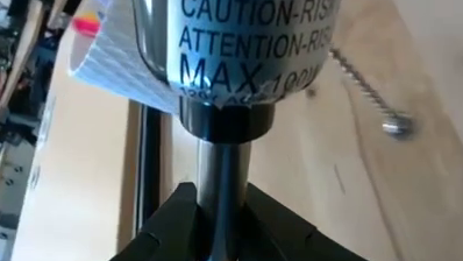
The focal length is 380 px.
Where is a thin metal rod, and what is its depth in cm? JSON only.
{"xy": [223, 159], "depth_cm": 8.3}
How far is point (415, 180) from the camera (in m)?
0.187
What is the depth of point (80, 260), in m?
0.593
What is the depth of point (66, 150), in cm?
89.4
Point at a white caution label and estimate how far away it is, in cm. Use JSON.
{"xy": [249, 33], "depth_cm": 6.5}
